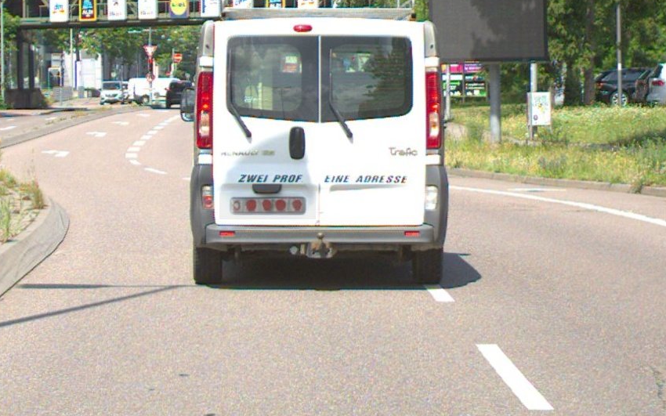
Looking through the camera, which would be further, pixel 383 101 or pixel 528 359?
pixel 383 101

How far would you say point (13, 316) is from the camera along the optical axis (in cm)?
1728

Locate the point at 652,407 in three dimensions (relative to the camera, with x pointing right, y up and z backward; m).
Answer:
(1.51, -0.94, -12.83)

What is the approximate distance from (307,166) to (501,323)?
221 centimetres

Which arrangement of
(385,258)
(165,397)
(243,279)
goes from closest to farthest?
(165,397)
(385,258)
(243,279)

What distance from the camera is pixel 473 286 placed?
20.0 m

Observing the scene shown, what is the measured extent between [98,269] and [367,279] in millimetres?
2249

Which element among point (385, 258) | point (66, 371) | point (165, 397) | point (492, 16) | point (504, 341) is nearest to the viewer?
point (165, 397)

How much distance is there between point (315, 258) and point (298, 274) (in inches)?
107

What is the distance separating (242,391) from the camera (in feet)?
43.7

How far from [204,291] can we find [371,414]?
7196 millimetres

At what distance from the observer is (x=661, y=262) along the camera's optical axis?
75.9 feet

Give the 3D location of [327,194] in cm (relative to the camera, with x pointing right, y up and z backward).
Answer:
(-3, 9, -1856)

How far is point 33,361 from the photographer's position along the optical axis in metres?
14.6

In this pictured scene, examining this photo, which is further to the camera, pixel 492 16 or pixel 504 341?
pixel 492 16

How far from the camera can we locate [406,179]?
1860cm

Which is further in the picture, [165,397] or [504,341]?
[504,341]

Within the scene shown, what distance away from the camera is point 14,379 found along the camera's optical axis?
13651 millimetres

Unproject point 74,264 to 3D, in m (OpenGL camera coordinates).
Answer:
(-2.15, -0.47, -22.27)

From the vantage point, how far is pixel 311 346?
15.7 meters

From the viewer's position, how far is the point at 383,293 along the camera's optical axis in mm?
19521

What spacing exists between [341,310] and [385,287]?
1.87 m

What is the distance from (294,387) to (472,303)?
17.3 ft
